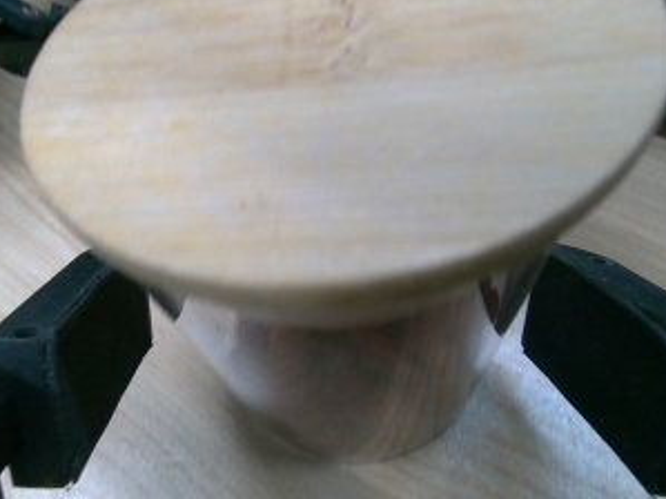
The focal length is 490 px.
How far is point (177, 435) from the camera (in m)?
0.114
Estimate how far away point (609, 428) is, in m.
0.071
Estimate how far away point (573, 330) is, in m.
0.078
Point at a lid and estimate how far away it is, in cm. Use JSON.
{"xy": [346, 132], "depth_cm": 4.3}
